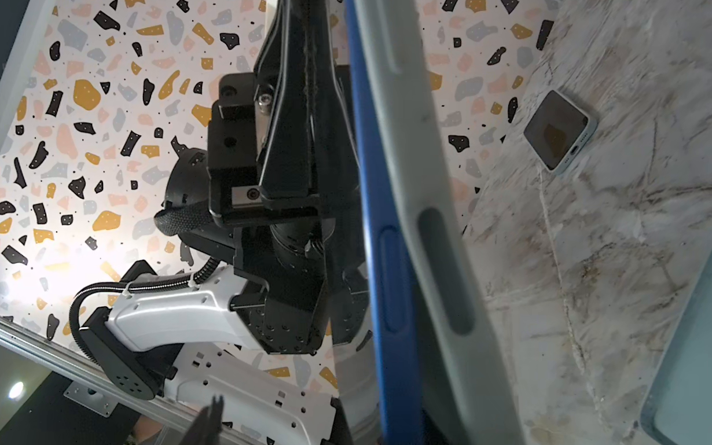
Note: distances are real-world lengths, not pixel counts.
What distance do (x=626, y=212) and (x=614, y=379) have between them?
142 millimetres

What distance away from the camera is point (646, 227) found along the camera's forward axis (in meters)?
0.361

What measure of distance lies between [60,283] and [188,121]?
41.9 cm

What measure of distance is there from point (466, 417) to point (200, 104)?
2.700 ft

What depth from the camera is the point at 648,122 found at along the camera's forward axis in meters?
0.408

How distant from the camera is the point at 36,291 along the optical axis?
75.6 centimetres

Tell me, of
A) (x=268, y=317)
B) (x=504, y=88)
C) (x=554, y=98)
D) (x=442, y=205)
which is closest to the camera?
(x=442, y=205)

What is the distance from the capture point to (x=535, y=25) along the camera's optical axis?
2.582ft

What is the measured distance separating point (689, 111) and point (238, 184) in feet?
1.299

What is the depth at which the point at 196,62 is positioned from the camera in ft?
2.503

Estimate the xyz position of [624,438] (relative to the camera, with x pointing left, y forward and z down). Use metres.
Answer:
(-0.186, 0.307, 0.141)

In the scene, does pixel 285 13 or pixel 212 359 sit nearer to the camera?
pixel 285 13

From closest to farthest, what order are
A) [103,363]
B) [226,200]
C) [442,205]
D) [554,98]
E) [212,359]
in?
1. [442,205]
2. [226,200]
3. [103,363]
4. [212,359]
5. [554,98]

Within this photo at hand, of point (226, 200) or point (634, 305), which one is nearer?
point (226, 200)

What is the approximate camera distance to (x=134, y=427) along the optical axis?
0.865 meters

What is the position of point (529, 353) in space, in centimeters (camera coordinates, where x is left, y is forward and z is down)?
(-17.6, 43.7, 12.7)

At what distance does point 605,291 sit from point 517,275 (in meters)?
0.146

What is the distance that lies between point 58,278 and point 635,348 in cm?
94.2

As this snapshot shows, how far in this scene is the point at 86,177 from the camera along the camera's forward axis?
2.498 ft

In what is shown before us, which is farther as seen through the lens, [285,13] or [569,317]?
[569,317]

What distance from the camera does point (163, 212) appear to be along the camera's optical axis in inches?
9.49

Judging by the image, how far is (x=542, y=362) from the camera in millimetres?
414

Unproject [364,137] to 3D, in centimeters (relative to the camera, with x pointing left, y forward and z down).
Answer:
(-0.1, 6.7, -1.4)
